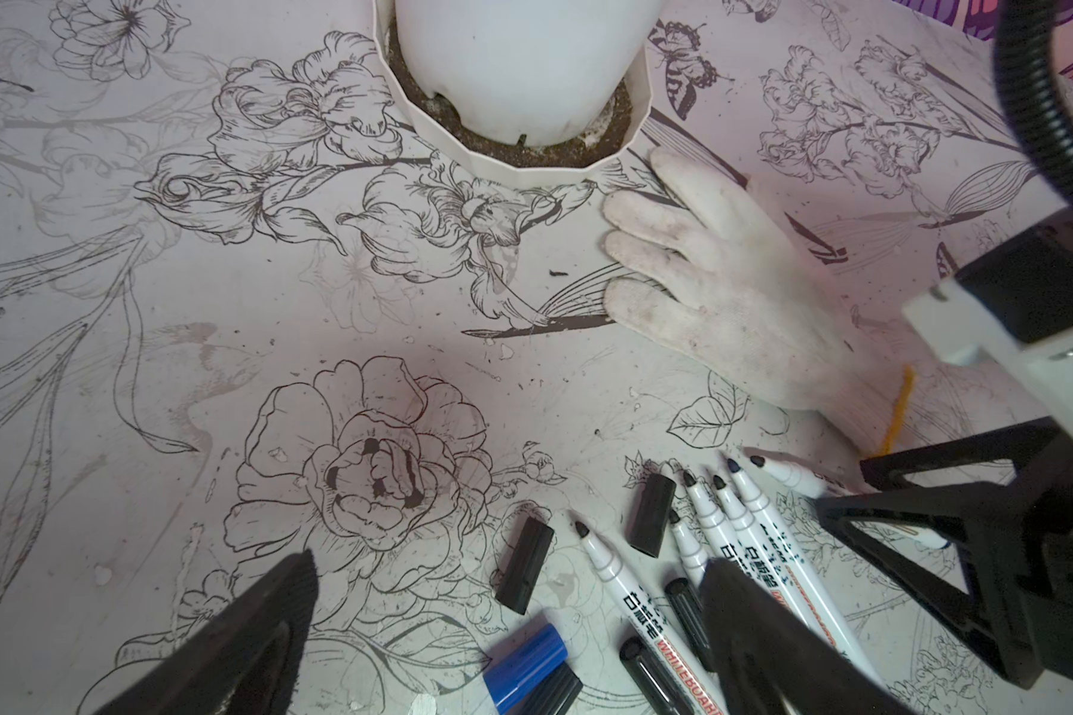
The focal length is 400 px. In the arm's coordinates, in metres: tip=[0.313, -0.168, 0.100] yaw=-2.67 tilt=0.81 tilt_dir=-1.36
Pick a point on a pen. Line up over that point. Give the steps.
Pen: pixel (635, 604)
Spot straight below the gripper: (458, 537)
Gap right in the image ~ 0.076 m
Gap up in the image ~ -0.027 m
Image right, in the arm's axes = (cos(yaw), sin(yaw)) = (cos(-2.67), sin(-2.67)) = (-0.891, -0.454)
Image up, in the arm's axes = (-sin(yaw), cos(yaw)) = (0.454, -0.891)
Move = gap right * image right + gap up * image up = 0.076 * (-0.891, -0.454) + (-0.027) * (0.454, -0.891) = (-0.080, -0.010) m
Target = tip + move = (0.313, -0.168) + (-0.080, -0.010) = (0.233, -0.178) m
Length of the move = sqrt((-0.080)**2 + (-0.010)**2) = 0.081 m
Lined up before moving (within 0.02 m)? 0.081 >= 0.02, so no
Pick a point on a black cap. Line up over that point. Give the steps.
Black cap: pixel (527, 559)
Spot straight below the gripper: (458, 537)
Gap right in the image ~ 0.027 m
Gap up in the image ~ -0.008 m
Image right, in the arm's axes = (cos(yaw), sin(yaw)) = (cos(-2.67), sin(-2.67)) = (-0.891, -0.454)
Image up, in the arm's axes = (-sin(yaw), cos(yaw)) = (0.454, -0.891)
Move = gap right * image right + gap up * image up = 0.027 * (-0.891, -0.454) + (-0.008) * (0.454, -0.891) = (-0.028, -0.005) m
Target = tip + move = (0.313, -0.168) + (-0.028, -0.005) = (0.285, -0.173) m
Length of the move = sqrt((-0.028)**2 + (-0.005)**2) = 0.028 m
Lined up before moving (within 0.02 m)? 0.028 >= 0.02, so no
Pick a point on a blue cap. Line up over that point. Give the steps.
Blue cap: pixel (511, 678)
Spot straight below the gripper: (458, 537)
Gap right in the image ~ 0.021 m
Gap up in the image ~ -0.048 m
Image right, in the arm's axes = (cos(yaw), sin(yaw)) = (cos(-2.67), sin(-2.67)) = (-0.891, -0.454)
Image up, in the arm's axes = (-sin(yaw), cos(yaw)) = (0.454, -0.891)
Move = gap right * image right + gap up * image up = 0.021 * (-0.891, -0.454) + (-0.048) * (0.454, -0.891) = (-0.041, 0.033) m
Target = tip + move = (0.313, -0.168) + (-0.041, 0.033) = (0.272, -0.135) m
Length of the move = sqrt((-0.041)**2 + 0.033**2) = 0.053 m
Lined up before moving (within 0.02 m)? 0.053 >= 0.02, so no
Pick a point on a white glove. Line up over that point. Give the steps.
White glove: pixel (754, 315)
Spot straight below the gripper: (458, 537)
Gap right in the image ~ 0.169 m
Gap up in the image ~ 0.110 m
Image right, in the arm's axes = (cos(yaw), sin(yaw)) = (cos(-2.67), sin(-2.67)) = (-0.891, -0.454)
Image up, in the arm's axes = (-sin(yaw), cos(yaw)) = (0.454, -0.891)
Move = gap right * image right + gap up * image up = 0.169 * (-0.891, -0.454) + 0.110 * (0.454, -0.891) = (-0.101, -0.175) m
Target = tip + move = (0.313, -0.168) + (-0.101, -0.175) = (0.212, -0.343) m
Length of the move = sqrt((-0.101)**2 + (-0.175)**2) = 0.202 m
Lined up before moving (within 0.02 m)? 0.202 >= 0.02, so no
